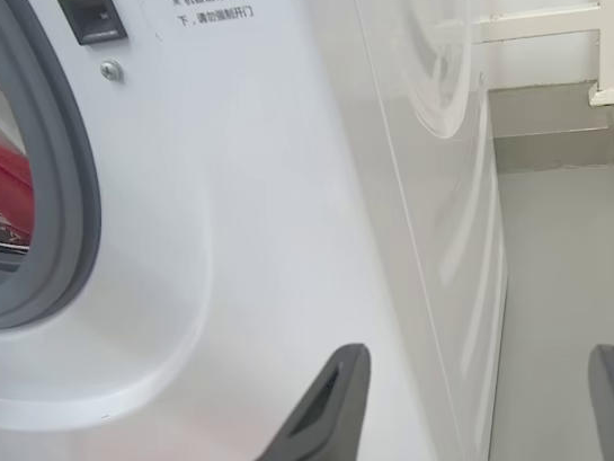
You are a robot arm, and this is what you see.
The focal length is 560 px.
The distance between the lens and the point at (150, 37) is 10 in.
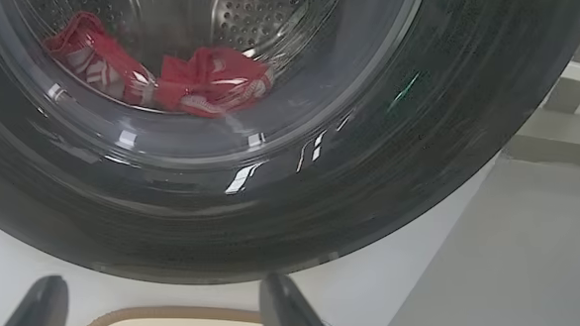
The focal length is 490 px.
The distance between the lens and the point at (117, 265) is 16 in.
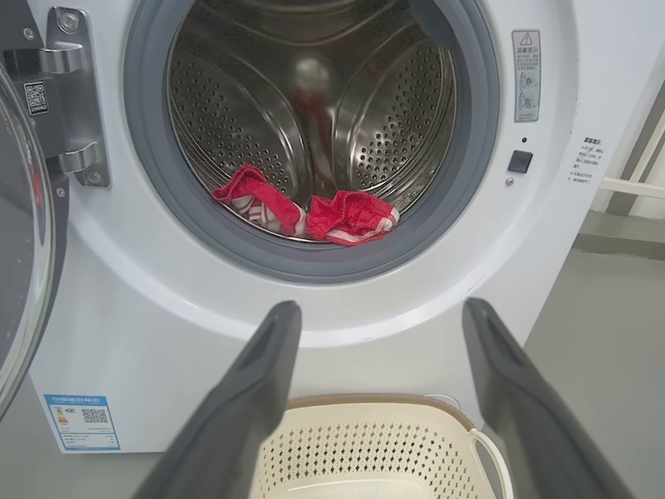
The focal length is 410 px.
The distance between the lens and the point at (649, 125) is 55 in.
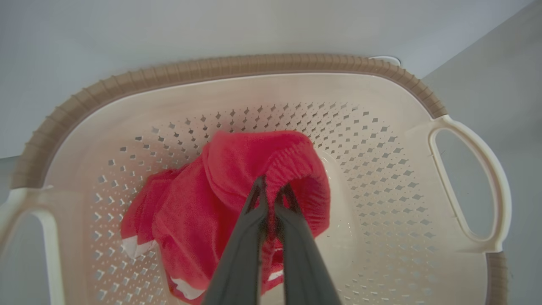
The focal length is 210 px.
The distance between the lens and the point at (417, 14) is 6 in.
